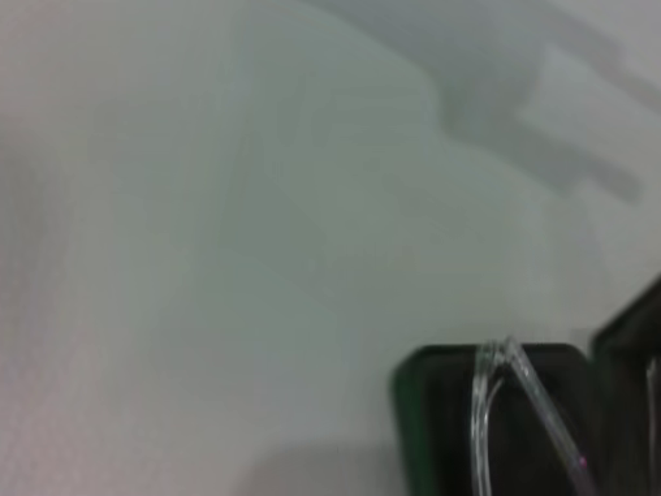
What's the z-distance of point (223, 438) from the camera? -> 221 millimeters.
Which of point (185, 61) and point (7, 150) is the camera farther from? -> Point (185, 61).
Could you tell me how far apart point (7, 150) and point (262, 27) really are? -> 103 millimeters.
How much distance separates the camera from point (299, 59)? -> 289 millimeters.
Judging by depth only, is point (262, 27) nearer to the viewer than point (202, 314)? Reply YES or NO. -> NO.
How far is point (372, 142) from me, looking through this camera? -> 283 millimeters.
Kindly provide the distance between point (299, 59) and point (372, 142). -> 42 millimeters.
